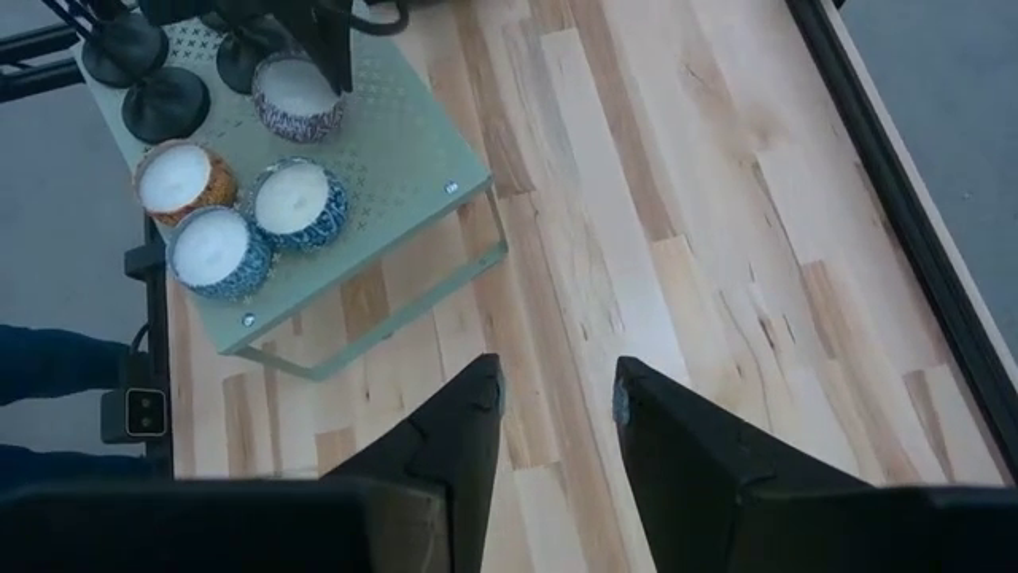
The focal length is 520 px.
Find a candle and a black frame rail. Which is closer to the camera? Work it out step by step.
Candle: pixel (210, 247), depth: about 33.9 cm
Black frame rail: pixel (971, 343), depth: about 44.3 cm
Depths: 33.9 < 44.3
Closer to the camera: candle
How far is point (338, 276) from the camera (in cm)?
36.4
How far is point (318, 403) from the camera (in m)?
0.496
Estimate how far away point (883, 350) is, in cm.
46.0
